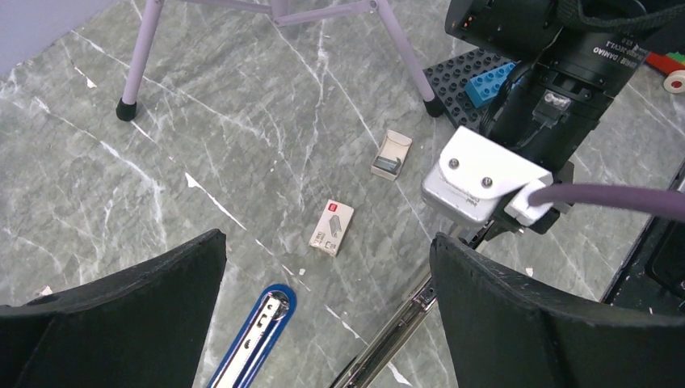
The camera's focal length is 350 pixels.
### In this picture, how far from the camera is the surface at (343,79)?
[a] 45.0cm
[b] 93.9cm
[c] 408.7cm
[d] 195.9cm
a

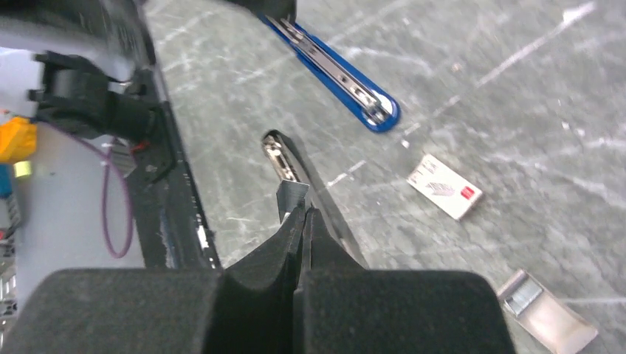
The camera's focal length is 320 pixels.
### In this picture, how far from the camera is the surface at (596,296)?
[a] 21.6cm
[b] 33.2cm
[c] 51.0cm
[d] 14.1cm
a

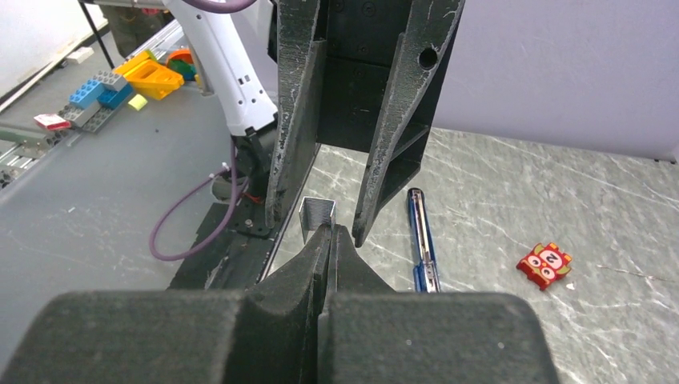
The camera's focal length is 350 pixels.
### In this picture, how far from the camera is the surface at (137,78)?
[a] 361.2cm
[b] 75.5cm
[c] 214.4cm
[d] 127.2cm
b

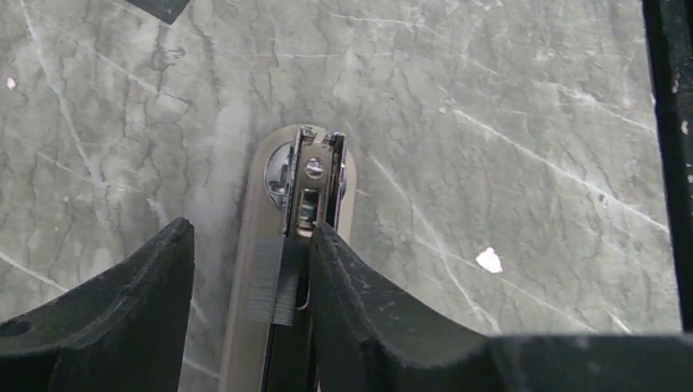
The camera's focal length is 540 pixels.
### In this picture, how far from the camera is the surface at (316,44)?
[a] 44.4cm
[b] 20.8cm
b

